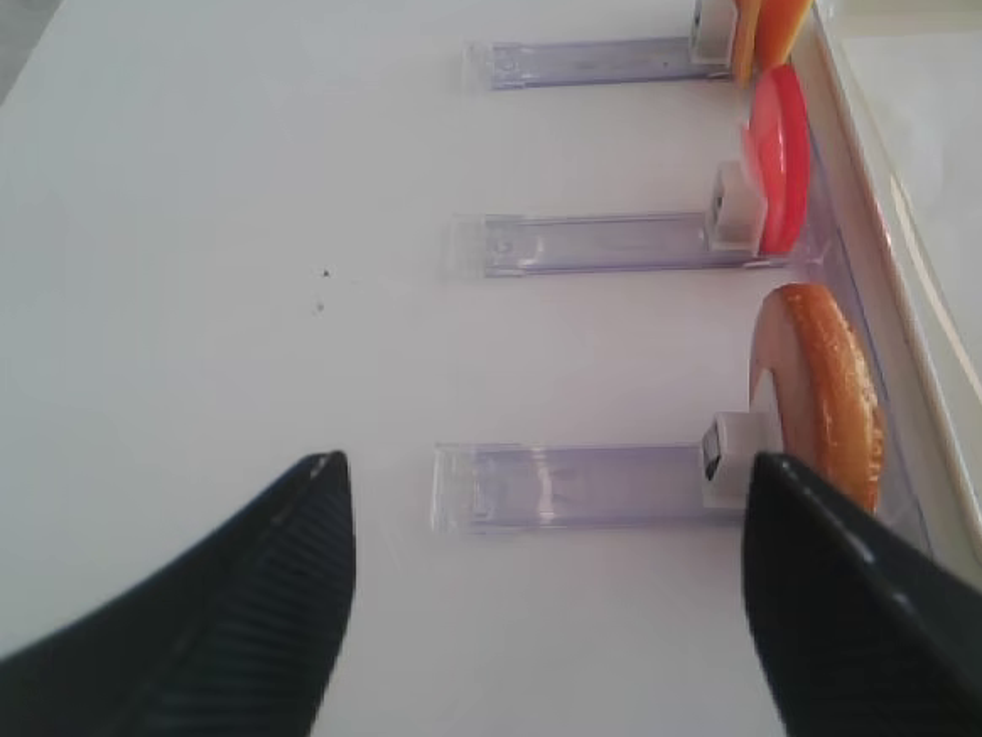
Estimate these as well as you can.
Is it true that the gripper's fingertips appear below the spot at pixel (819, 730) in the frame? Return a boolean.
False.
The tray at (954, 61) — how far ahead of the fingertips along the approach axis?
About 38.0 cm along the axis.
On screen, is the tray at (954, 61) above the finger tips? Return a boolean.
True.
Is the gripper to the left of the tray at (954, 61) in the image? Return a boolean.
true
